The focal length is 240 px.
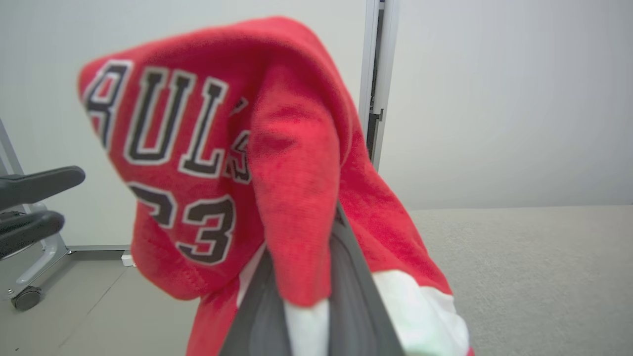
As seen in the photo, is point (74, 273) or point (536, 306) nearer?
point (536, 306)

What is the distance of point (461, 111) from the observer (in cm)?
67.8

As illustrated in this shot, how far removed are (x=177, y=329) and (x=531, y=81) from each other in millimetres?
1170

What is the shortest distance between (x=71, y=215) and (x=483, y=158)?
1301 millimetres

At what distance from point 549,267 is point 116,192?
0.986 metres

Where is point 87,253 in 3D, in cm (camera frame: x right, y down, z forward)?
(-82.4, 28.4, 85.0)

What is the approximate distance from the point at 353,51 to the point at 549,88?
1.920 ft

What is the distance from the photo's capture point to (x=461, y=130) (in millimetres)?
702

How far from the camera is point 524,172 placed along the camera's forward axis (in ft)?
2.553

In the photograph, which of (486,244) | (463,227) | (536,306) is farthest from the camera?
(463,227)

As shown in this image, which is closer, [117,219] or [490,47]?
[490,47]

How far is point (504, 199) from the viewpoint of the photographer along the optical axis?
2.689ft

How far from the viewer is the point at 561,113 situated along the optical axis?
69.6 centimetres

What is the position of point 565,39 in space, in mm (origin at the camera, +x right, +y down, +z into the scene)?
(678, -368, 605)

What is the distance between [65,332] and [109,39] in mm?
747

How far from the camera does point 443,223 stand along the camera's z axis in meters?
0.424

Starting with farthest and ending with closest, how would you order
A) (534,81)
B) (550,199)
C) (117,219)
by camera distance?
1. (550,199)
2. (117,219)
3. (534,81)

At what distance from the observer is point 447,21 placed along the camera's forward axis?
57.7cm

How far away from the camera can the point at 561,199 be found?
0.837 m

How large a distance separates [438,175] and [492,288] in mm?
530

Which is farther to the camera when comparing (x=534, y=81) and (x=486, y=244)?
(x=534, y=81)

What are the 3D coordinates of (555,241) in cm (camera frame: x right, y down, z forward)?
(37.3, 10.1, 35.4)

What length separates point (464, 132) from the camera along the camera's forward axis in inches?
27.80
